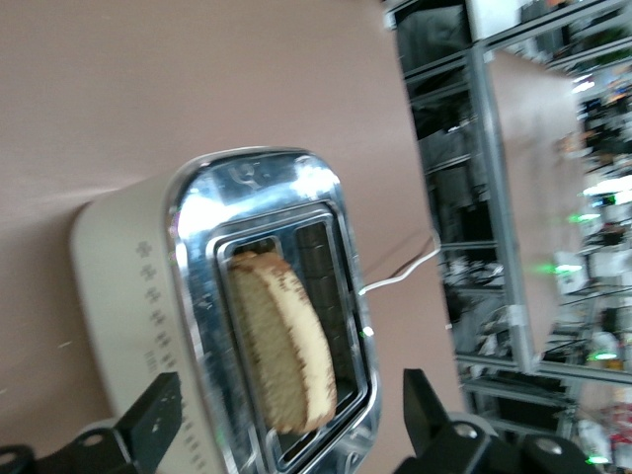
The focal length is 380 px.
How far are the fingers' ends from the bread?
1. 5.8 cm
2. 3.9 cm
2
